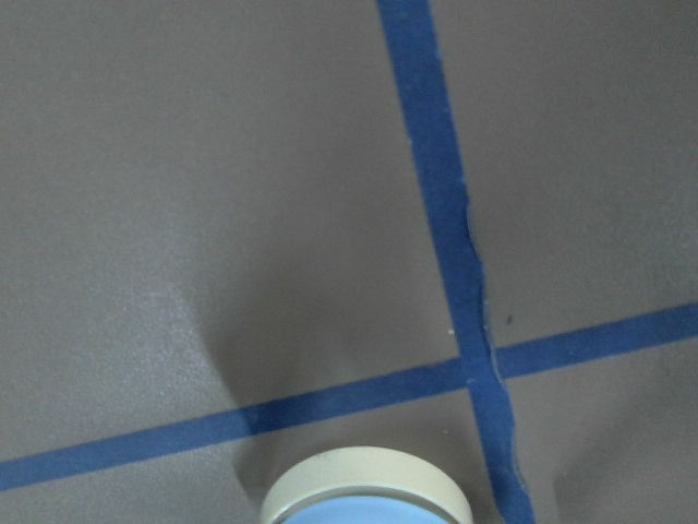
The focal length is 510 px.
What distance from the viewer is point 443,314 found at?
0.136m

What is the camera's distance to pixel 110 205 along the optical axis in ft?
0.416

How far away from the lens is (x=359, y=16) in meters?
0.109

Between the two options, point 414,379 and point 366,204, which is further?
point 414,379

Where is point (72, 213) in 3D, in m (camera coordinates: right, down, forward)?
(-0.070, -0.013, 0.128)

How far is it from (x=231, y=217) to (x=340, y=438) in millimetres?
73

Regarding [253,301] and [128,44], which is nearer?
[128,44]

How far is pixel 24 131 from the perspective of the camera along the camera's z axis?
120 millimetres

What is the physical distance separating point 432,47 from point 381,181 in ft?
0.103

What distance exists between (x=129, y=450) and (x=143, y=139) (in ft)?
0.311

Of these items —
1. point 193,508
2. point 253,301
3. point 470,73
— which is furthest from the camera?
point 193,508

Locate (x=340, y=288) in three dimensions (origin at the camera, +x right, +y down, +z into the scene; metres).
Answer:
(-0.002, 0.006, 0.132)

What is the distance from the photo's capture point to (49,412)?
15.0 cm

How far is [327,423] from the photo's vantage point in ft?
0.490

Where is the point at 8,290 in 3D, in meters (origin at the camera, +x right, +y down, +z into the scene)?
(-0.091, 0.007, 0.135)

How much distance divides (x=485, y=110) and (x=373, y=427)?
9.2cm

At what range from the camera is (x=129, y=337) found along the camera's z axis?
0.464 feet

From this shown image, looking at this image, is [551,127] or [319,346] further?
[319,346]

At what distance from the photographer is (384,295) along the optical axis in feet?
0.435

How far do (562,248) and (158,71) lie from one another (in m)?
0.105

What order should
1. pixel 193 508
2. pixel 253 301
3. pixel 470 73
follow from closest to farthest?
pixel 470 73, pixel 253 301, pixel 193 508

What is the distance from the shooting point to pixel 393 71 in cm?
11.3
